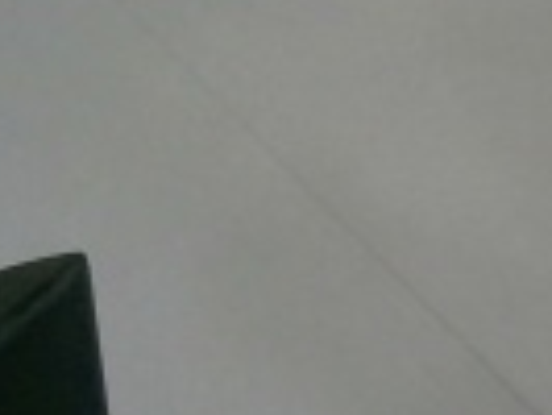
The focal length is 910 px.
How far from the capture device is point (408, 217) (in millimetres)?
187

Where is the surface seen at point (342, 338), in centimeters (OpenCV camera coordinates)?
(1.3, 2.6, 17.8)

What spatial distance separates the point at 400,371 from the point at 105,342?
5.9cm

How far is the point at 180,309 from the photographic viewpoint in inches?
7.42

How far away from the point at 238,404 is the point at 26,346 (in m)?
0.10

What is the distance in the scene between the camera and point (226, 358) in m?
0.18

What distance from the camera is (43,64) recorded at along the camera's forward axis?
0.22 meters

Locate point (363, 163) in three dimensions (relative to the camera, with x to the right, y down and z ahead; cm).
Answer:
(1.9, -0.9, 19.5)

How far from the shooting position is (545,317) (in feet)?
0.56

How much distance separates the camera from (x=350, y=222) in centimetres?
18.9

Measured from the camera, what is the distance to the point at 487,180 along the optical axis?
0.19m

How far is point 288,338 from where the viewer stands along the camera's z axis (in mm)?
181

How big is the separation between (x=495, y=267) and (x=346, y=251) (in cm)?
3.1

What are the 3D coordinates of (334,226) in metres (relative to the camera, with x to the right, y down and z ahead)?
(0.013, 0.004, 0.190)

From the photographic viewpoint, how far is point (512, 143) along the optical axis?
189 mm

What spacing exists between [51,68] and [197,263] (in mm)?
63

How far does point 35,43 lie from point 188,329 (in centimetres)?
8.4
